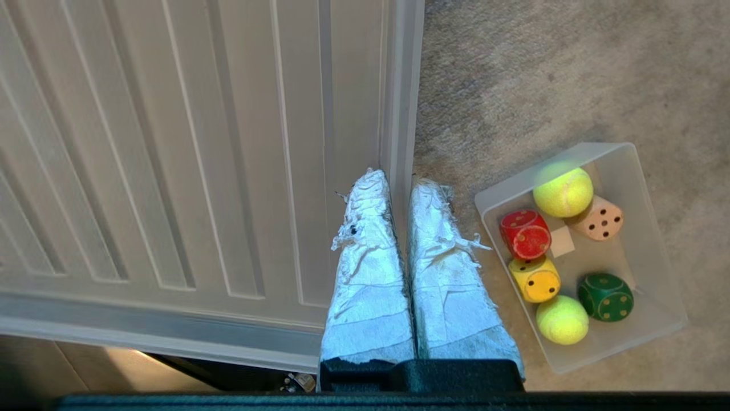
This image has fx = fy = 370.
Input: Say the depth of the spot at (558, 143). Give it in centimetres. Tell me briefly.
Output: Seen from the camera, the spot at (558, 143) lies at a depth of 46.6 centimetres.
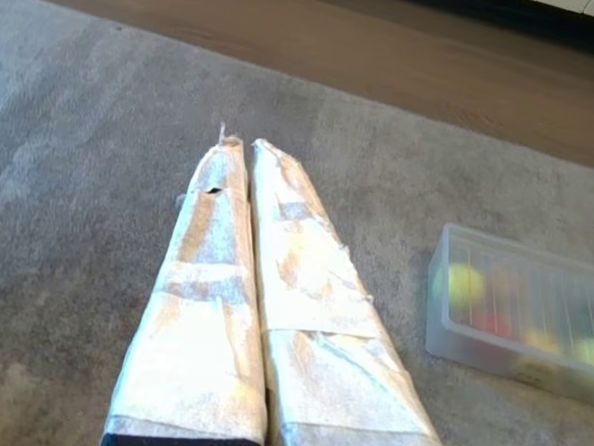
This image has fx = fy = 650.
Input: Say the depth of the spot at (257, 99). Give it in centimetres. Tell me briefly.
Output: Seen from the camera, the spot at (257, 99) lies at a depth of 119.3 centimetres.
